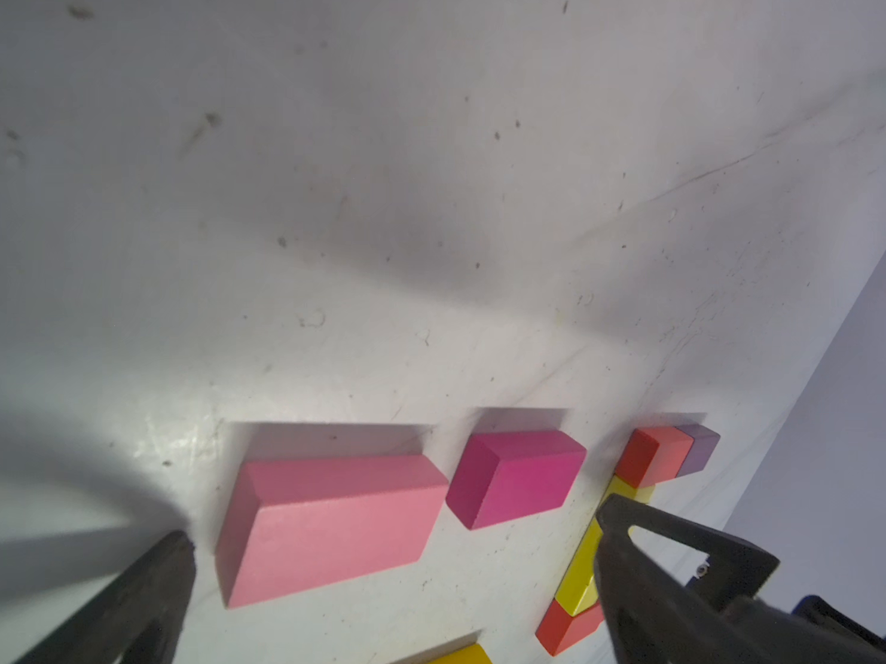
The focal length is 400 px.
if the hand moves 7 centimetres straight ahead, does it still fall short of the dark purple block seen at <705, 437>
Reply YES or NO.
YES.
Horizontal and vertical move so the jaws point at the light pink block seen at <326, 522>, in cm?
Left by 1.8 centimetres, up by 0.2 centimetres.
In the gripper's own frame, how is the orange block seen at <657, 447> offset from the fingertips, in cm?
Right by 14.5 centimetres, down by 7.0 centimetres, forward by 10.9 centimetres.
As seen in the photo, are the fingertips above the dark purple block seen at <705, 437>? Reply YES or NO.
NO.
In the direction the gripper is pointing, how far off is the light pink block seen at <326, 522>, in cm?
0.7 centimetres.
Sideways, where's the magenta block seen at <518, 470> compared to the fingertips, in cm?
Right by 4.2 centimetres.
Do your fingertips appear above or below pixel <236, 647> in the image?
Above.
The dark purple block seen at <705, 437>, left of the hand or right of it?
Right.
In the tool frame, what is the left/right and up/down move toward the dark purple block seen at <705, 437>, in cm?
Right by 20.9 centimetres, down by 9.9 centimetres.
